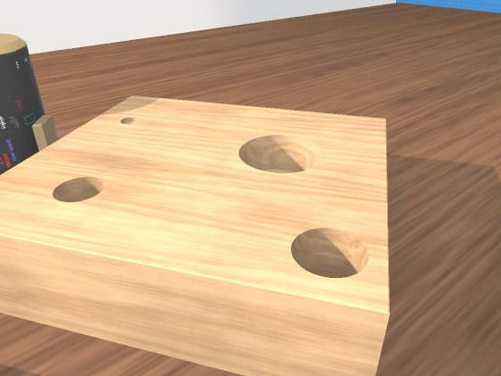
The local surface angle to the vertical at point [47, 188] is 90 degrees.
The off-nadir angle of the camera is 59 degrees.
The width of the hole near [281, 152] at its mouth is 2.1 inches.
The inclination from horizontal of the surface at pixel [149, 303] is 90 degrees.
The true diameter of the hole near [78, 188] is 1.0 inches.
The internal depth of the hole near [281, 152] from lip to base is 1.0 inches.
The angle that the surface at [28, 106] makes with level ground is 90 degrees.
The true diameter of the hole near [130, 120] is 0.6 inches.
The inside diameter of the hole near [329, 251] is 1.3 inches.
